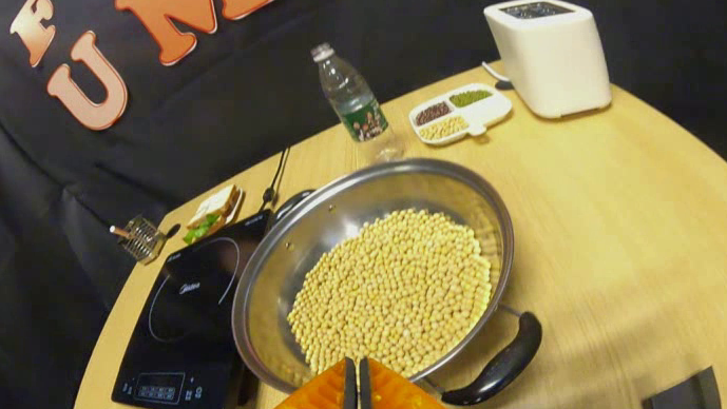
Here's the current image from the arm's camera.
1. Next, the distance between the steel pot at (x=374, y=278) and pixel (x=224, y=119). I need it in centimetres.
roughly 67.2 cm
2. For this image, determine the depth of the induction cooktop at (x=184, y=320). I need it in centimetres.
The induction cooktop at (x=184, y=320) sits about 37.5 cm away.
3. Range to pixel (x=144, y=122) in centimetres?
Roughly 76.5 cm from the viewpoint.
4. Tell me whether the steel pot at (x=374, y=278) is closer to the camera than pixel (x=250, y=54). Write 1 for yes and 0 for no.
1
5. What's the distance between the induction cooktop at (x=184, y=320) and pixel (x=250, y=54) in centimetres?
Roughly 63.1 cm.
6. For this image, determine the depth of pixel (x=67, y=144). I need it in centimetres.
75.6 cm or so.
7. In this picture, how far from the camera is pixel (x=207, y=219) in centimetres?
60.7 cm or so.
8. What's the depth of pixel (x=224, y=119) in this frame in centimetres?
It's 78.8 cm away.
